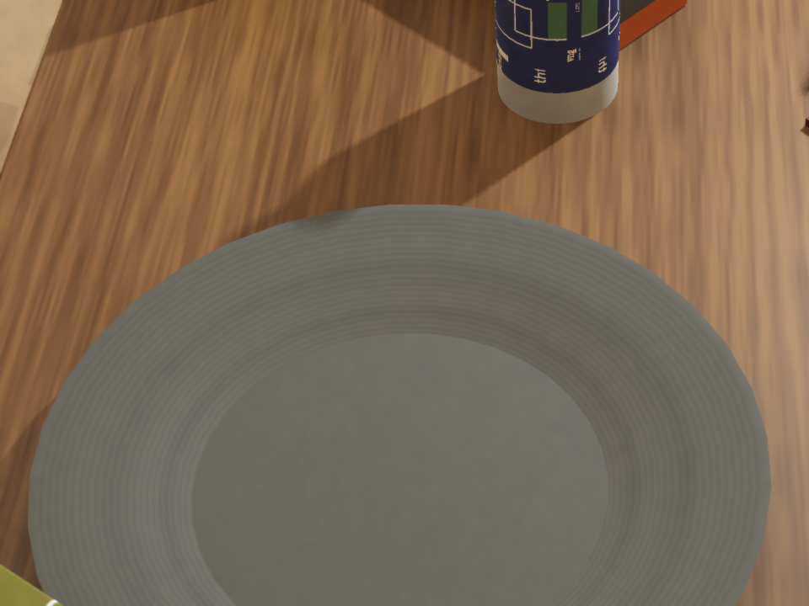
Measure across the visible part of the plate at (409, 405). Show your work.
Actual span ≈ 22.4 cm
Edges: (53, 405), (757, 405)
Apparent span = 757 - 53 = 704 px
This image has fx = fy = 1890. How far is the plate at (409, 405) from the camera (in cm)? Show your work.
Distance from the camera = focal length * actual span / apparent span = 1890 * 22.4 / 704 = 60.1 cm
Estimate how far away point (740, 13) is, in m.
0.76
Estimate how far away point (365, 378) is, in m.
0.63
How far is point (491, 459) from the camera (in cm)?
60.2
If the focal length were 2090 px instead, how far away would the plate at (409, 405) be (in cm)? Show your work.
Distance from the camera = focal length * actual span / apparent span = 2090 * 22.4 / 704 = 66.5 cm
